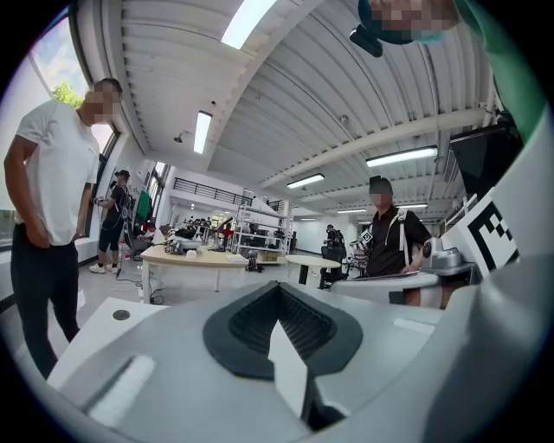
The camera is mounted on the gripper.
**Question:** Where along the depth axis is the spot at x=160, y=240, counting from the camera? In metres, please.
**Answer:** Depth: 2.27 meters.

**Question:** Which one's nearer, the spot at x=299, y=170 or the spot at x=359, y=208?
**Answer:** The closer one is the spot at x=299, y=170.

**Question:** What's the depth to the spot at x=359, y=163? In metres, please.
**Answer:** 2.43 meters or so.

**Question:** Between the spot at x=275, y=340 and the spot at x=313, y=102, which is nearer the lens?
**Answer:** It looks like the spot at x=275, y=340 is nearer.

